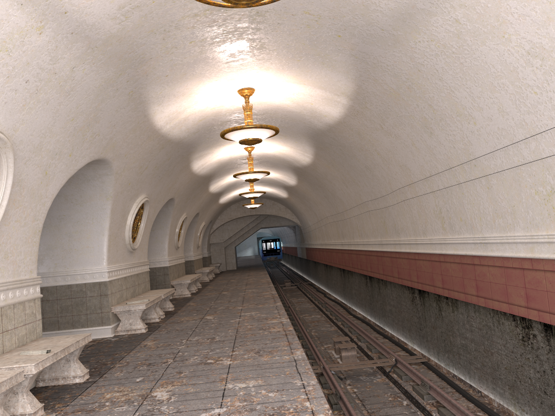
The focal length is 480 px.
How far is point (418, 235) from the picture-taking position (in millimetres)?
8607

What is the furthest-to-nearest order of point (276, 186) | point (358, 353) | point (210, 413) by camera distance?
point (276, 186) > point (358, 353) > point (210, 413)

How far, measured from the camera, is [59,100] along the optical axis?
200 inches

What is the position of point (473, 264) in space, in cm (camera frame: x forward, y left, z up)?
(655, -268, -76)

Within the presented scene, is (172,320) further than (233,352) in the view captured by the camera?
Yes

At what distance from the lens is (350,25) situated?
5.48 metres

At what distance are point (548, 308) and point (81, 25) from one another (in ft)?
17.6

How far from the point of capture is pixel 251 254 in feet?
213

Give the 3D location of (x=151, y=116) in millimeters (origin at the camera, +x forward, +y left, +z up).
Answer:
(7518, 1971, 1428)

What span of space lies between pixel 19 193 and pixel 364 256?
9562 millimetres

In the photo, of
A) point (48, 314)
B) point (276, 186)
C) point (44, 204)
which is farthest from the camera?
point (276, 186)

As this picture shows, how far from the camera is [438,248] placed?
7741mm

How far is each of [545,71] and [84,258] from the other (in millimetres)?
7496

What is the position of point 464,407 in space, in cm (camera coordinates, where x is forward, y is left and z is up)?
(582, -226, -241)

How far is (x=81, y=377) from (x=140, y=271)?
5.49m

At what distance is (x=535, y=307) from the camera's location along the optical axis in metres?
5.17

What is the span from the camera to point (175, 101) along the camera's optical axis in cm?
758

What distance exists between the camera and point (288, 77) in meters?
7.54

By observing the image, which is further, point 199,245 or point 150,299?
point 199,245

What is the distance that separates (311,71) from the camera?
7.13 m

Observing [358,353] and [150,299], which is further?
[358,353]

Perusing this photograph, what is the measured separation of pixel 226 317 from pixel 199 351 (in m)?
2.93

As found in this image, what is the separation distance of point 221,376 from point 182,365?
2.77ft
